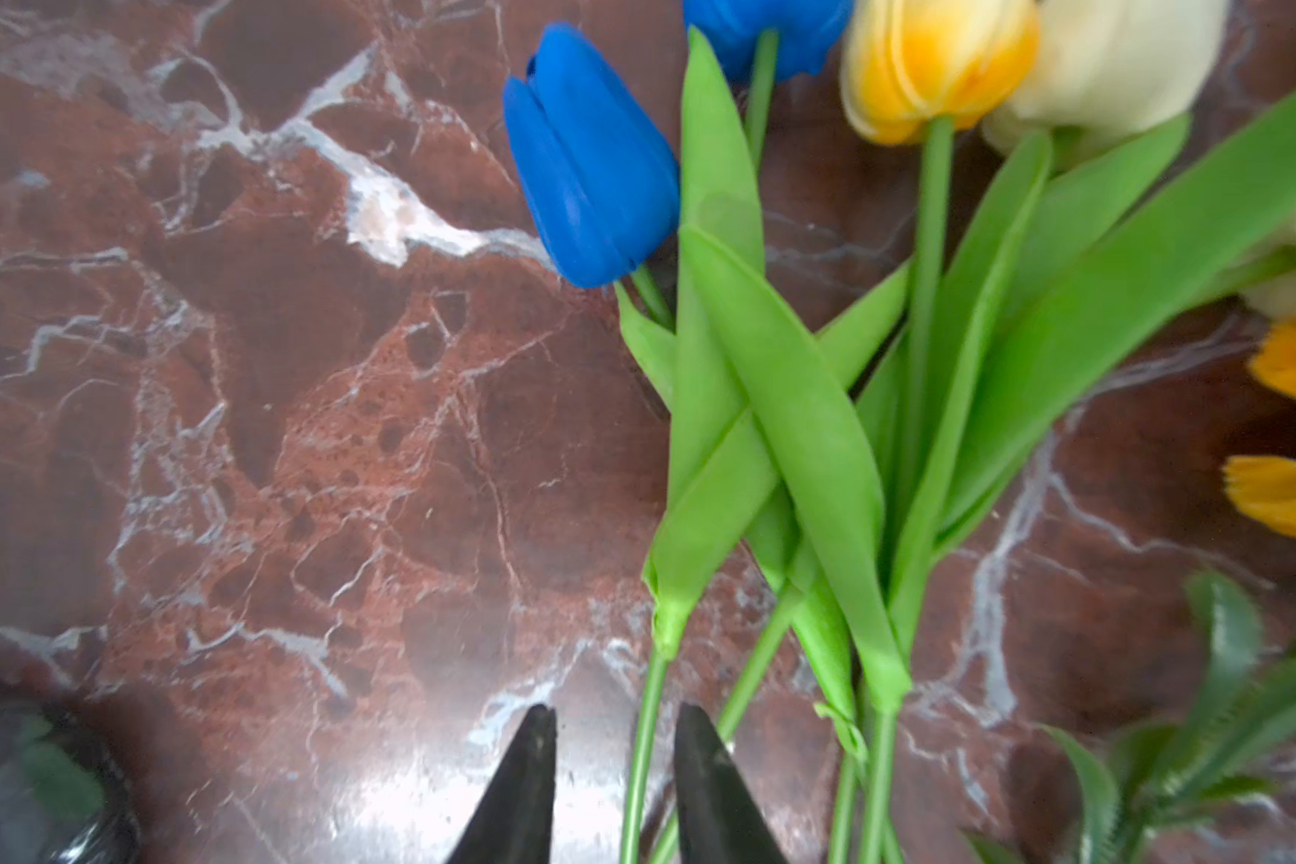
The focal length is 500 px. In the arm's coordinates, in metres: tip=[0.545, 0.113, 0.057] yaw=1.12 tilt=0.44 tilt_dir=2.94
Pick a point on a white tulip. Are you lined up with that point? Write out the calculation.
White tulip: pixel (1130, 50)
Where the gripper would land: (623, 629)
Gap right in the image ≈ 0.097 m
Gap up in the image ≈ 0.118 m
Image right, in the arm's axes = (cos(yaw), sin(yaw)) = (cos(1.12), sin(1.12)) = (0.436, 0.900)
Image up, in the arm's axes = (-sin(yaw), cos(yaw)) = (-0.900, 0.436)
Move = gap right × image right + gap up × image up = 0.097 × (0.436, 0.900) + 0.118 × (-0.900, 0.436) = (-0.064, 0.139) m
Goal = tip + move = (0.545, 0.113) + (-0.064, 0.139) = (0.481, 0.252) m
Length of the move = √((-0.064)² + 0.139²) = 0.153 m
Lined up (within 0.02 m)? 0.153 ≥ 0.02, so no
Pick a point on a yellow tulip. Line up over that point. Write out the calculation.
Yellow tulip: pixel (942, 53)
Where the gripper would land: (623, 629)
Gap right in the image ≈ 0.061 m
Gap up in the image ≈ 0.115 m
Image right, in the arm's axes = (cos(yaw), sin(yaw)) = (cos(1.12), sin(1.12)) = (0.436, 0.900)
Image up, in the arm's axes = (-sin(yaw), cos(yaw)) = (-0.900, 0.436)
Move = gap right × image right + gap up × image up = 0.061 × (0.436, 0.900) + 0.115 × (-0.900, 0.436) = (-0.077, 0.105) m
Goal = tip + move = (0.545, 0.113) + (-0.077, 0.105) = (0.468, 0.218) m
Length of the move = √((-0.077)² + 0.105²) = 0.130 m
Lined up before moving (within 0.02 m)? 0.130 ≥ 0.02, so no
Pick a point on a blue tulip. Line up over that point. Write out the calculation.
Blue tulip: pixel (595, 161)
Where the gripper would land: (623, 629)
Gap right in the image ≈ -0.003 m
Gap up in the image ≈ 0.104 m
Image right, in the arm's axes = (cos(yaw), sin(yaw)) = (cos(1.12), sin(1.12)) = (0.436, 0.900)
Image up, in the arm's axes = (-sin(yaw), cos(yaw)) = (-0.900, 0.436)
Move = gap right × image right + gap up × image up = -0.003 × (0.436, 0.900) + 0.104 × (-0.900, 0.436) = (-0.095, 0.043) m
Goal = tip + move = (0.545, 0.113) + (-0.095, 0.043) = (0.450, 0.156) m
Length of the move = √((-0.095)² + 0.043²) = 0.104 m
Lined up before moving (within 0.02 m)? 0.104 ≥ 0.02, so no
